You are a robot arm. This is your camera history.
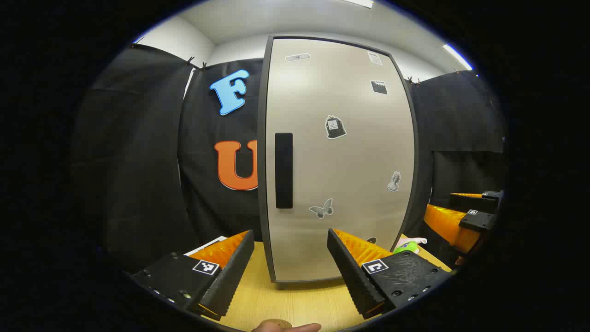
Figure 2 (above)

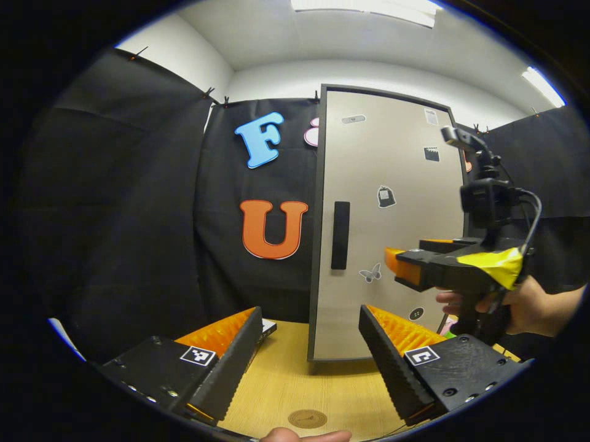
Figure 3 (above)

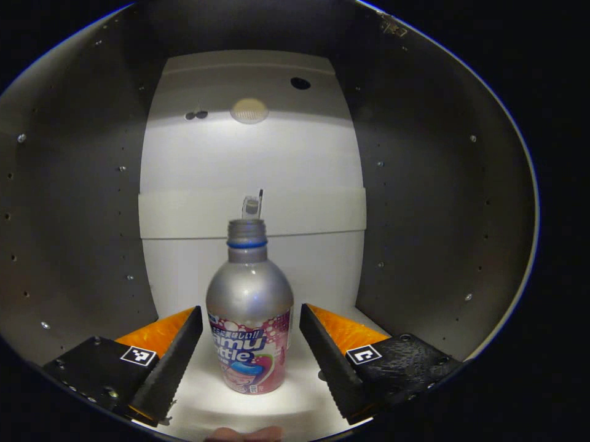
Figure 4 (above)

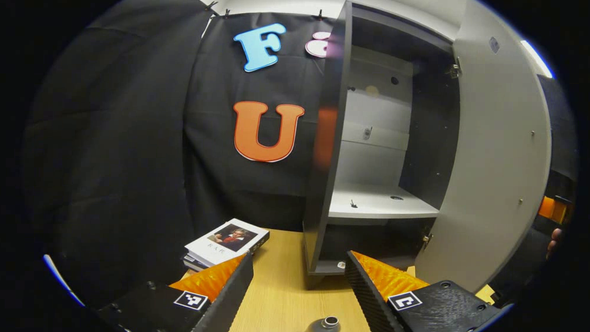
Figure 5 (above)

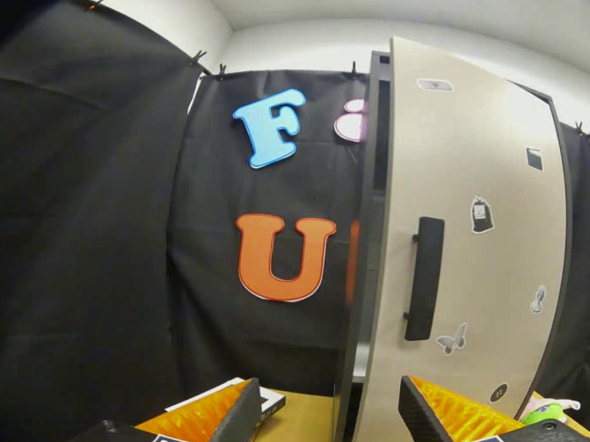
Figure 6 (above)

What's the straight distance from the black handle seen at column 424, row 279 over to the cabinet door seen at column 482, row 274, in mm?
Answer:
92 mm.
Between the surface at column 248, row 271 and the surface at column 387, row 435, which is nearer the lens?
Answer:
The surface at column 387, row 435.
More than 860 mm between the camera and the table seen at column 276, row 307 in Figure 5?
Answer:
No.
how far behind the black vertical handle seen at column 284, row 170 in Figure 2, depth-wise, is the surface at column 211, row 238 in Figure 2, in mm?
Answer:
470 mm.
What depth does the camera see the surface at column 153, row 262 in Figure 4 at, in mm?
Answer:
214 mm.
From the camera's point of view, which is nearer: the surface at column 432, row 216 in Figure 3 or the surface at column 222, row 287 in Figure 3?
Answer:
The surface at column 432, row 216 in Figure 3.
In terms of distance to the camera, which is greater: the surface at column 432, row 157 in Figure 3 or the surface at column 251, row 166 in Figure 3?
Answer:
The surface at column 251, row 166 in Figure 3.
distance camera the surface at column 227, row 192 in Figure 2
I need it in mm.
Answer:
723 mm.
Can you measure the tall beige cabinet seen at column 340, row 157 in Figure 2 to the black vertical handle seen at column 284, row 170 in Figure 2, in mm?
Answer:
109 mm.
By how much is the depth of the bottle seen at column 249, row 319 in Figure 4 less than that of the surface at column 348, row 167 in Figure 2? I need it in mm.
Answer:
169 mm.
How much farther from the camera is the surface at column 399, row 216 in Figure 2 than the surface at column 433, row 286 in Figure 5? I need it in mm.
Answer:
222 mm.
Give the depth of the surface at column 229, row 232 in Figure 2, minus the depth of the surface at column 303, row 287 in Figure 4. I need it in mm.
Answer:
458 mm.
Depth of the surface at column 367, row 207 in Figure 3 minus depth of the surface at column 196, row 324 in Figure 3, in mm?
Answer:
-428 mm.
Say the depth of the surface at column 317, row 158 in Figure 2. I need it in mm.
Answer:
262 mm.
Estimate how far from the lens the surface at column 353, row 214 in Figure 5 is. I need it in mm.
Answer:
373 mm.
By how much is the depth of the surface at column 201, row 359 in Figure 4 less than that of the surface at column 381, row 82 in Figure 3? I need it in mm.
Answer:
760 mm.
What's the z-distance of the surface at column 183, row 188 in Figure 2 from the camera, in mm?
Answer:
683 mm.
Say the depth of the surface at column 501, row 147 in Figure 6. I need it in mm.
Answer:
313 mm.
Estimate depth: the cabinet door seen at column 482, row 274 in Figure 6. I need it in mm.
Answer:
296 mm.
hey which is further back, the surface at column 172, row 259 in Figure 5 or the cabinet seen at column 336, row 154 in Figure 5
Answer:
The surface at column 172, row 259 in Figure 5.
